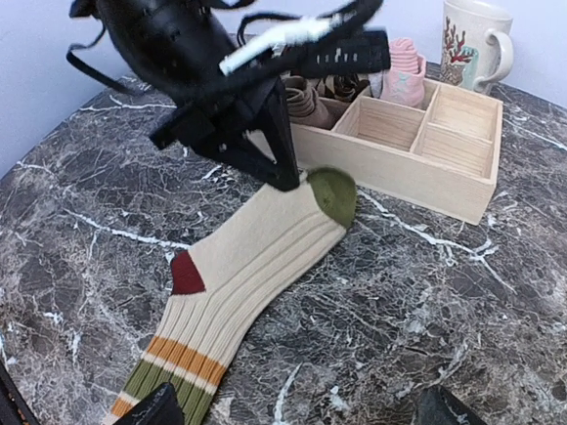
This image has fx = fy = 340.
- If the camera turned toward the compartmented wooden box at pixel (x=442, y=178) and badly overshot, from which edge of the view would the compartmented wooden box at pixel (x=442, y=178) leave, left or right?
a) right
b) left
- b) left
- To move the compartmented wooden box at pixel (x=442, y=178) toward the middle of the image, do I slide it right or left?
a) right
b) left
- b) left
